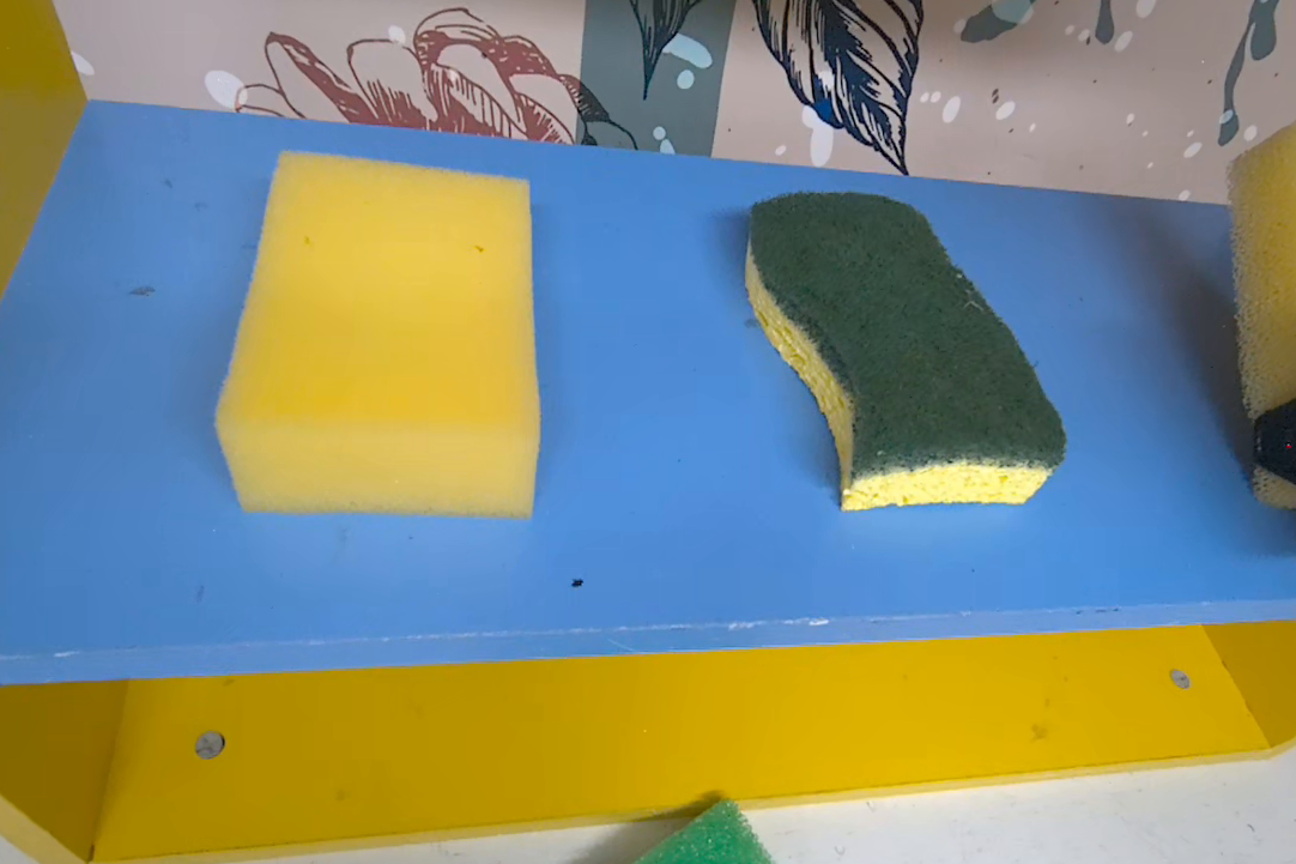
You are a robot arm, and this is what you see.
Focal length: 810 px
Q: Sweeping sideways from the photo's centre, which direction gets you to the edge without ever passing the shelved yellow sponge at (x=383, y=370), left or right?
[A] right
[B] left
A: A
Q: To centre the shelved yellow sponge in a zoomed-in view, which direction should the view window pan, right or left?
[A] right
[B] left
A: B
